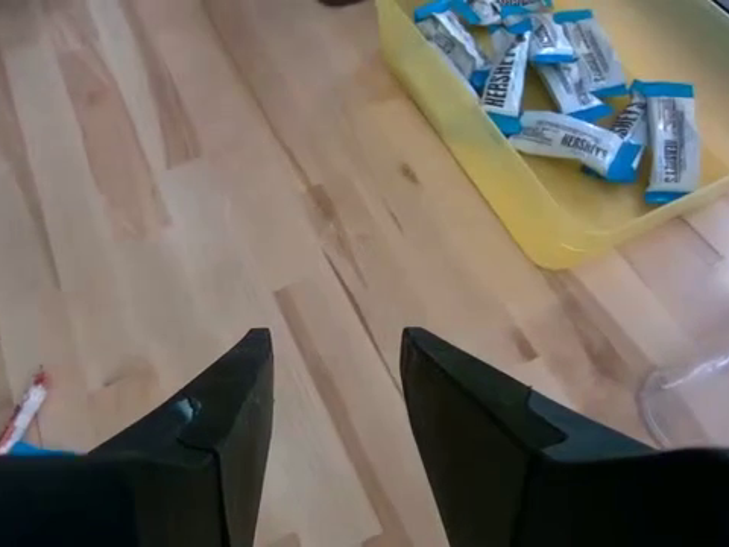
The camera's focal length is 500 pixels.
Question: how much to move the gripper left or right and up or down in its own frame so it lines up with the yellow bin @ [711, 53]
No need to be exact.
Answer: Go 27 centimetres right and 8 centimetres up.

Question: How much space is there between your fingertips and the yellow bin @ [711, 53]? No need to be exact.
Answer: I'd put it at 39 centimetres.

